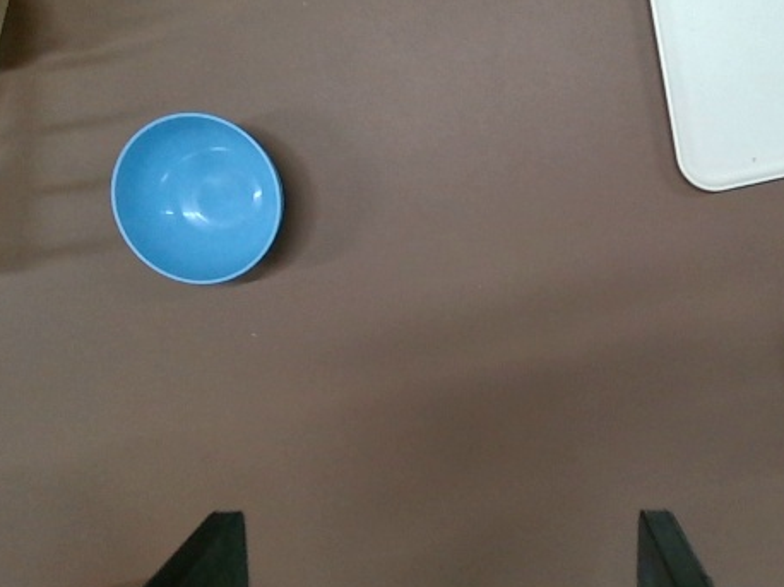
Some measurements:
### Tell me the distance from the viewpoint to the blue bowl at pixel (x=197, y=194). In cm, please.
Roughly 55.8 cm from the viewpoint.

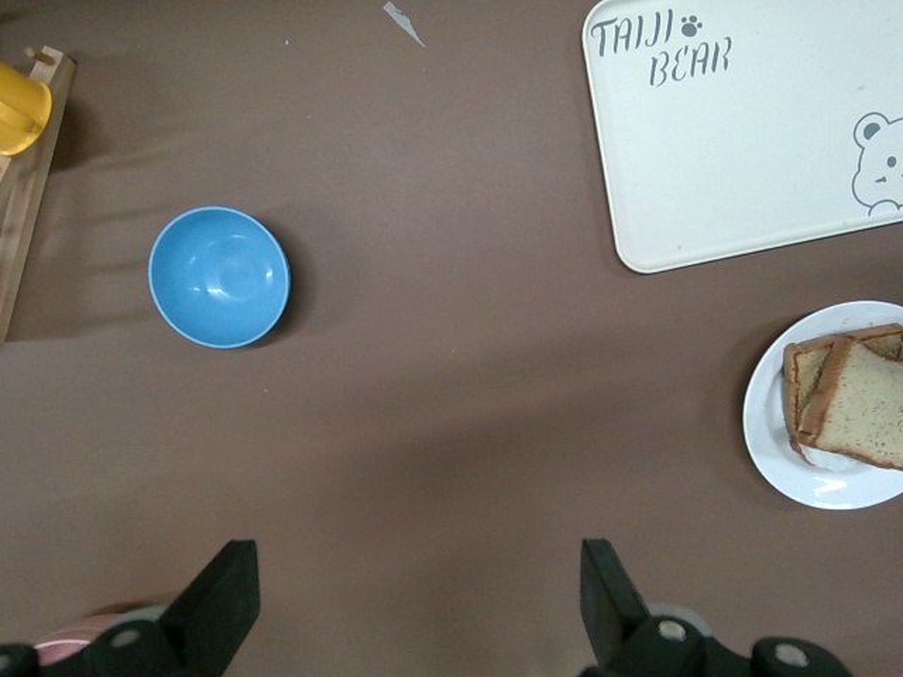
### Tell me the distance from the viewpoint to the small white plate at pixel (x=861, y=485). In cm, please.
Roughly 58.8 cm from the viewpoint.

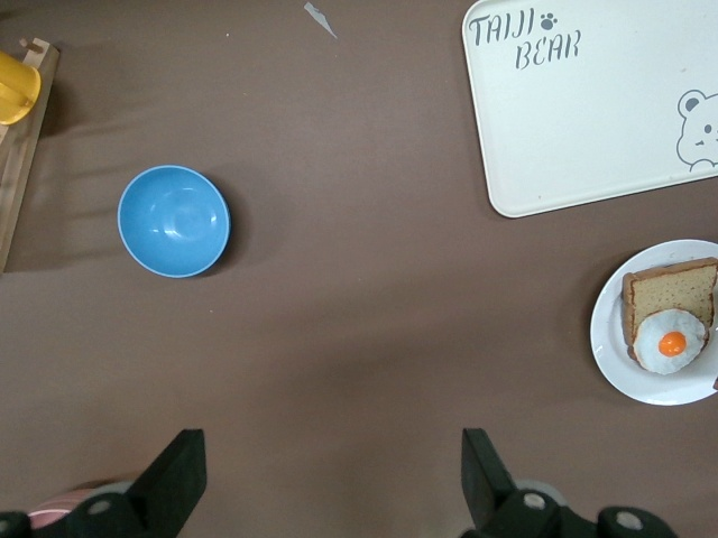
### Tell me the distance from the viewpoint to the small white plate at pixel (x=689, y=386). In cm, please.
Roughly 58.5 cm from the viewpoint.

